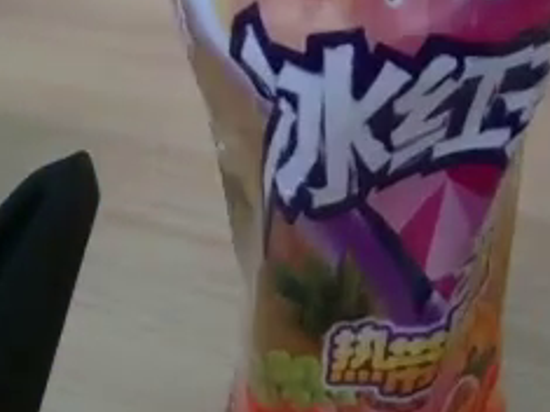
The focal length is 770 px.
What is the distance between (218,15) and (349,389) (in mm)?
69

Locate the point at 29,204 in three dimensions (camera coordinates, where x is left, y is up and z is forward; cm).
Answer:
(3.4, 0.0, 10.9)

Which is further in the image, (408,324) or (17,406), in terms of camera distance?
(408,324)

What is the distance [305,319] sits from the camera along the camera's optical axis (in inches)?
4.91

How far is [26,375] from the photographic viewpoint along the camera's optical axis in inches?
3.82

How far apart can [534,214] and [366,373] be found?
0.570ft

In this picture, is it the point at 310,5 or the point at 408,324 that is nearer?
the point at 310,5

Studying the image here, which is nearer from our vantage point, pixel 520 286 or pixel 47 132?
pixel 520 286

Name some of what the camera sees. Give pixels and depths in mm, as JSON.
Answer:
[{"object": "bottle", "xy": [382, 207], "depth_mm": 106}]

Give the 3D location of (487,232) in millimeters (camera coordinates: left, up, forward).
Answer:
(-33, -4, 115)

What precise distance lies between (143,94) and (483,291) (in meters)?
0.271

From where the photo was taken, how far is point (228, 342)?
0.237 meters

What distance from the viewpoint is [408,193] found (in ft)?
0.342

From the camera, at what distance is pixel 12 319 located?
9.3 centimetres

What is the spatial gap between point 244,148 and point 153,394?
133mm

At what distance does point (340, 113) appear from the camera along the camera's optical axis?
0.314ft

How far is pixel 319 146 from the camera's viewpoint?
0.100 metres

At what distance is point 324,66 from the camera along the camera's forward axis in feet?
0.299
